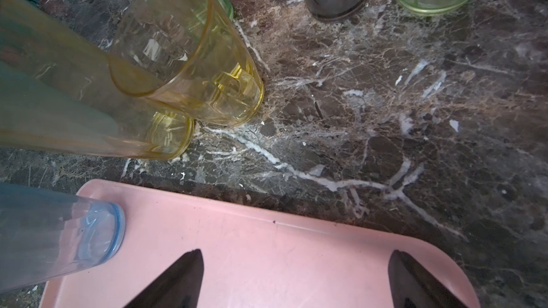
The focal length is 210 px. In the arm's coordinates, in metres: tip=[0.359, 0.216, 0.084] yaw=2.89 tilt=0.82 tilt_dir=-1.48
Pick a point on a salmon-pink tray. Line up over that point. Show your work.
Salmon-pink tray: pixel (291, 268)
Going straight down, the gripper lands at: (322, 243)
Error right in the picture ~ -0.024 m
Error up in the picture ~ -0.018 m
Picture right, in the arm's axes = (cos(yaw), sin(yaw)) = (cos(2.89), sin(2.89)) = (-0.969, 0.249)
Picture up, in the arm's axes = (-sin(yaw), cos(yaw)) = (-0.249, -0.969)
Move = error right * picture right + error up * picture up = -0.024 * (-0.969, 0.249) + (-0.018) * (-0.249, -0.969) = (0.028, 0.011) m
Goal = tip + move = (0.359, 0.216) + (0.028, 0.011) = (0.387, 0.227) m
Distance to move = sqrt(0.028**2 + 0.011**2) = 0.030 m
Lined up already (within 0.02 m)? 0.030 >= 0.02, so no
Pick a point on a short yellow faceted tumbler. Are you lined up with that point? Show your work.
Short yellow faceted tumbler: pixel (178, 38)
Going straight down, the gripper lands at: (322, 243)
Error right in the picture ~ -0.097 m
Error up in the picture ~ 0.147 m
Picture right, in the arm's axes = (cos(yaw), sin(yaw)) = (cos(2.89), sin(2.89)) = (-0.969, 0.249)
Picture up, in the arm's axes = (-sin(yaw), cos(yaw)) = (-0.249, -0.969)
Move = error right * picture right + error up * picture up = -0.097 * (-0.969, 0.249) + 0.147 * (-0.249, -0.969) = (0.057, -0.167) m
Goal = tip + move = (0.359, 0.216) + (0.057, -0.167) = (0.416, 0.049) m
Distance to move = sqrt(0.057**2 + (-0.167)**2) = 0.176 m
Lined up (within 0.02 m)? 0.176 >= 0.02, so no
